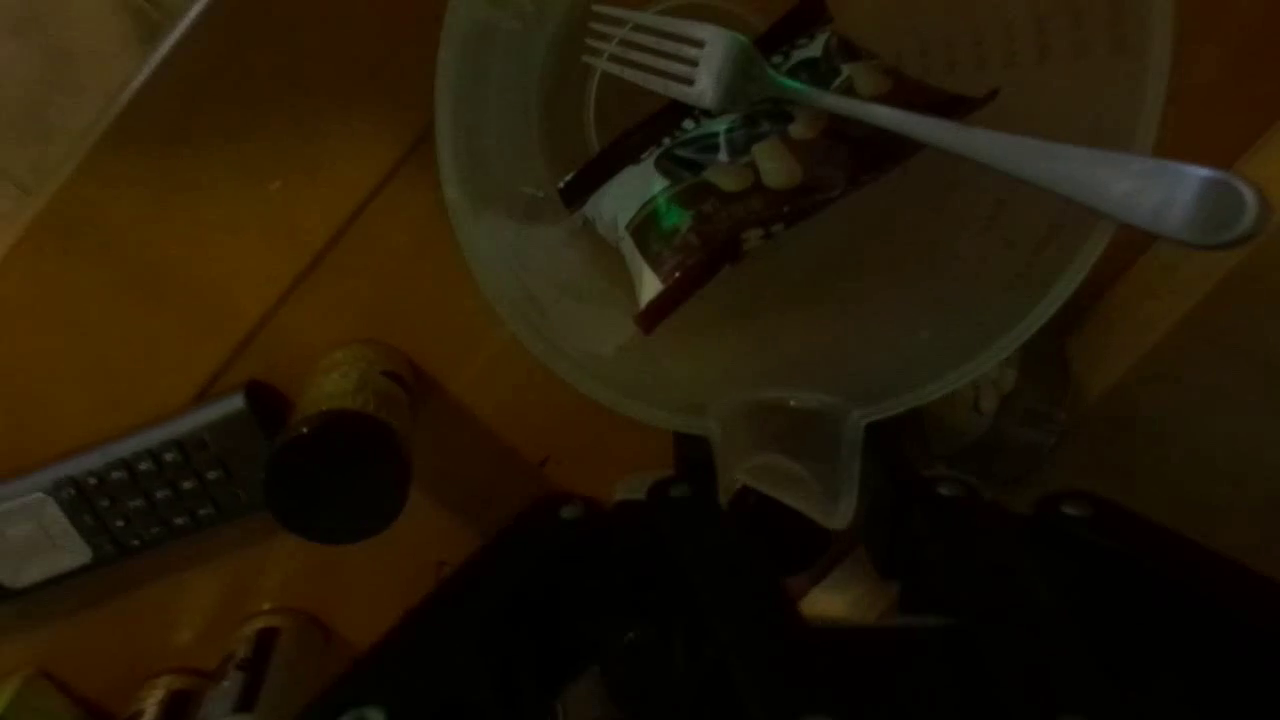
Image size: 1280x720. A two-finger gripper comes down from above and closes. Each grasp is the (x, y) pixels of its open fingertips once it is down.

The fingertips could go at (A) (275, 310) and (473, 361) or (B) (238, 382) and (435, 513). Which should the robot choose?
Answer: B

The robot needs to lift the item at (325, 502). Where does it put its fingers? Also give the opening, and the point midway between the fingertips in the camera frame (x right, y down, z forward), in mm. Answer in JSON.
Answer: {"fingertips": [[247, 425], [441, 465]], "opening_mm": 68, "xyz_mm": [-108, 30, 268]}

